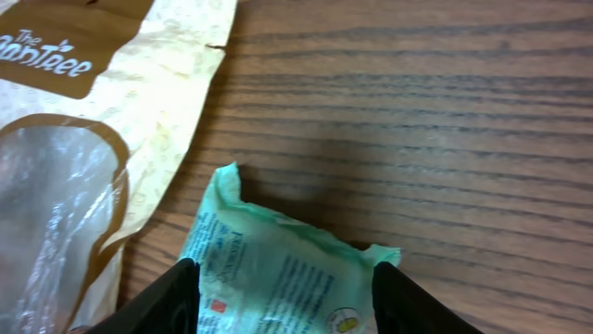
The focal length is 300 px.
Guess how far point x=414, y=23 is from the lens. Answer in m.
0.128 m
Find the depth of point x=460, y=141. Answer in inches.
4.8 in
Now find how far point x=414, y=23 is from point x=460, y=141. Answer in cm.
5.4 cm
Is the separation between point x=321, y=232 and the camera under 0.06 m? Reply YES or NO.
NO
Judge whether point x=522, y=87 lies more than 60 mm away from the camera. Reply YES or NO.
YES
